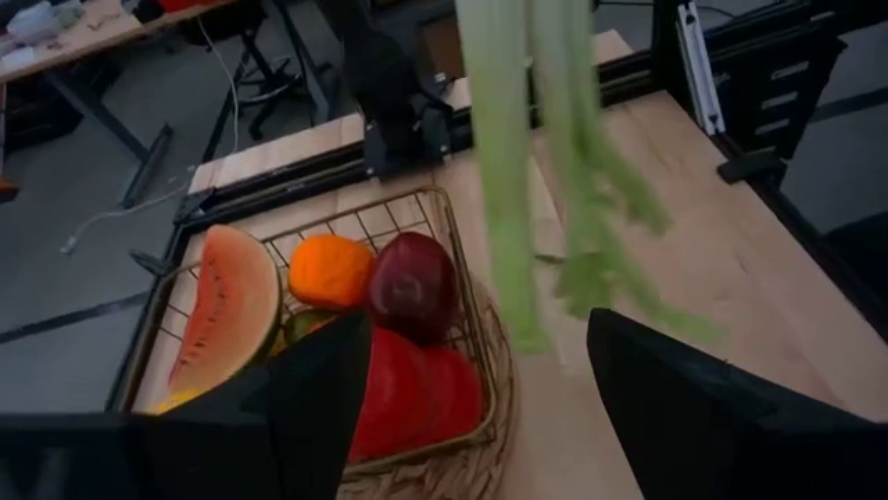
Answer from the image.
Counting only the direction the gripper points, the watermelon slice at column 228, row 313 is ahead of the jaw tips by 21.9 cm.
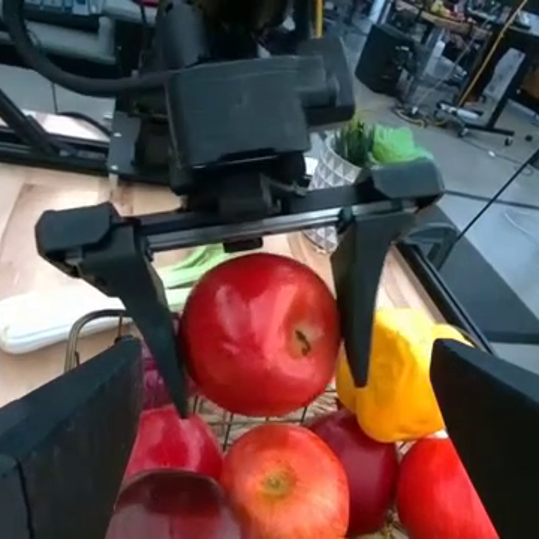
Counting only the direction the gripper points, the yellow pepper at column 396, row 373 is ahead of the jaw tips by 15.7 cm.
